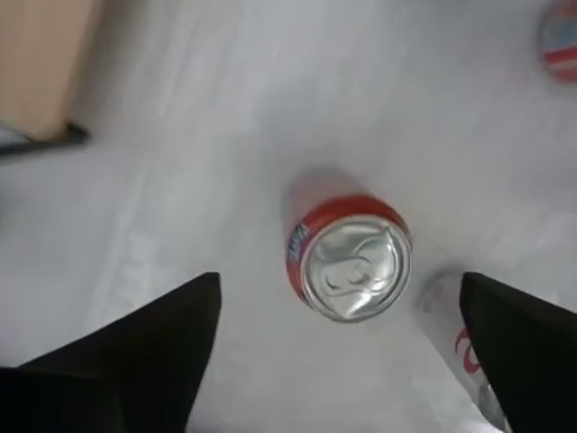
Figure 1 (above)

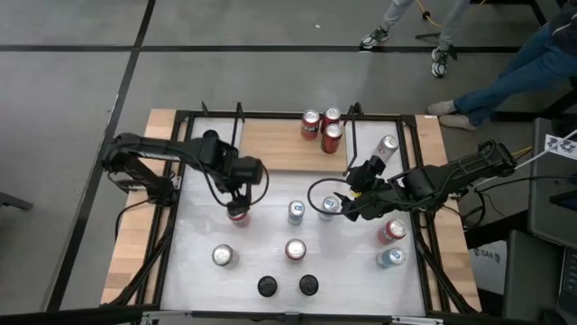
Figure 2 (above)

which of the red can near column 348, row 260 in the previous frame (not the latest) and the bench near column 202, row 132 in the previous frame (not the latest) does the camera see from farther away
The bench
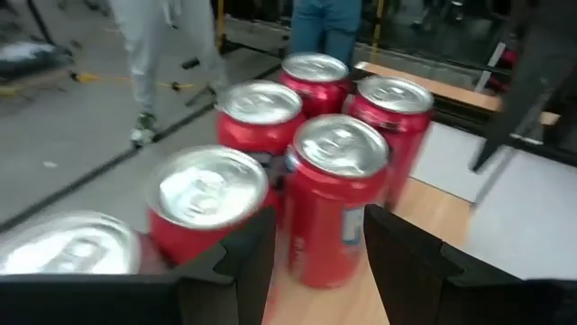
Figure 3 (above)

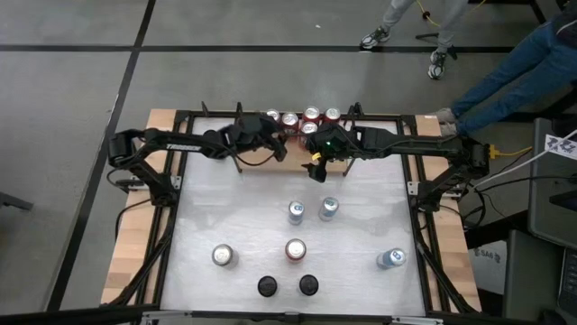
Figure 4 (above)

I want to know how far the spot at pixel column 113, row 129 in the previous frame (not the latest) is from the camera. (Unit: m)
~1.873 metres
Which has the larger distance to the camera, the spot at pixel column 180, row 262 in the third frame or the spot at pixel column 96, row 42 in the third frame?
The spot at pixel column 96, row 42 in the third frame
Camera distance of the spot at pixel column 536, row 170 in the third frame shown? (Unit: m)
~0.416 metres
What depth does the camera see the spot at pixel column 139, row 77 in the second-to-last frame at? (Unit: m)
~1.615 metres
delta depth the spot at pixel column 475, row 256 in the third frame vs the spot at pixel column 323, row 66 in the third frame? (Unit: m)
~0.054 metres
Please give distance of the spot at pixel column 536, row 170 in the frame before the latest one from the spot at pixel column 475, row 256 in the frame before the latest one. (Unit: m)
~0.211 metres
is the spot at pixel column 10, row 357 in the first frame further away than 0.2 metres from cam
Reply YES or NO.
YES
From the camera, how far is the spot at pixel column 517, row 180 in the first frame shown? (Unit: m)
~0.299 metres
